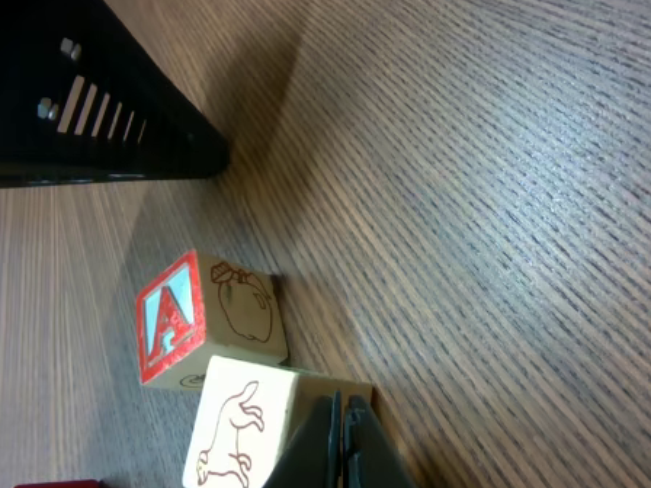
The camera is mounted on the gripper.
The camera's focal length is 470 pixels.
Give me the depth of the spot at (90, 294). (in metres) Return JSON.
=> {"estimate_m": 0.233}
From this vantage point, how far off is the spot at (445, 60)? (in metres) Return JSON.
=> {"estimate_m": 0.133}
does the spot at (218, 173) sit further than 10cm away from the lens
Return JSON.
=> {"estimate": true}
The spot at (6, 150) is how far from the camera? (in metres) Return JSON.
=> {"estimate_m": 0.133}
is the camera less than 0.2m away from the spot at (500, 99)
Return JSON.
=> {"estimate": true}
